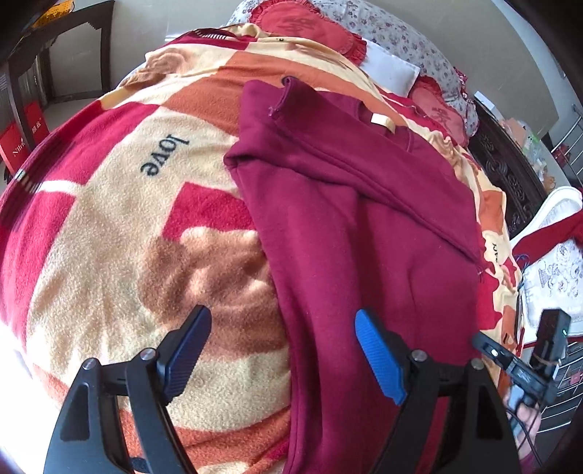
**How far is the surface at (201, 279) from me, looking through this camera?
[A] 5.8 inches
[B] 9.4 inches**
[A]

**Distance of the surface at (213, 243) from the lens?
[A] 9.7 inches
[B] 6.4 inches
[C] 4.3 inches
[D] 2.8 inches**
[B]

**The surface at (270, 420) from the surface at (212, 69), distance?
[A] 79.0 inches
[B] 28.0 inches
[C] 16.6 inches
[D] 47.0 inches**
[C]

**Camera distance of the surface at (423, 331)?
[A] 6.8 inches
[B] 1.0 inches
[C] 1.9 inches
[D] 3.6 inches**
[A]

